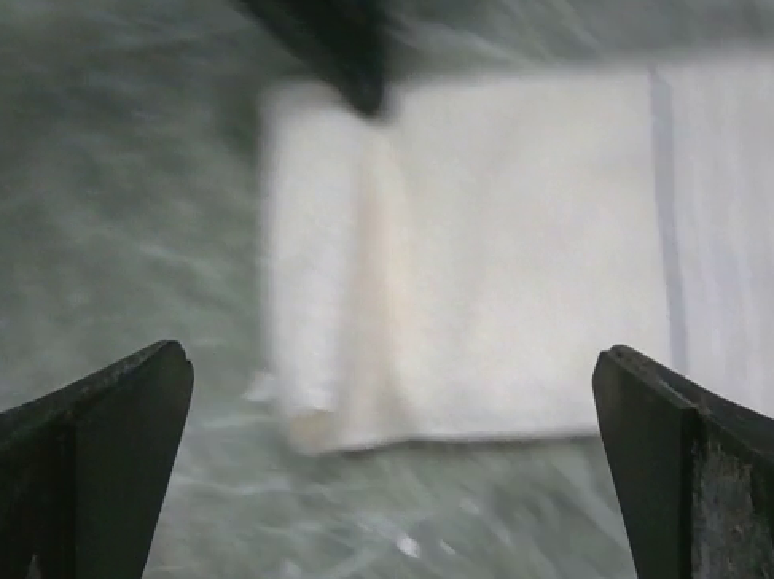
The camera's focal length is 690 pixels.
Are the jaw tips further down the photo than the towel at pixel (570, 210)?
Yes.
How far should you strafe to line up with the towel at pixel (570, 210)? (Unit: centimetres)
Maybe 7.0 cm to the right.
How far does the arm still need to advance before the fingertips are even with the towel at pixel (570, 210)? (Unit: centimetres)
Approximately 12.7 cm.
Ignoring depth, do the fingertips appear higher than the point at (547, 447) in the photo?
Yes.
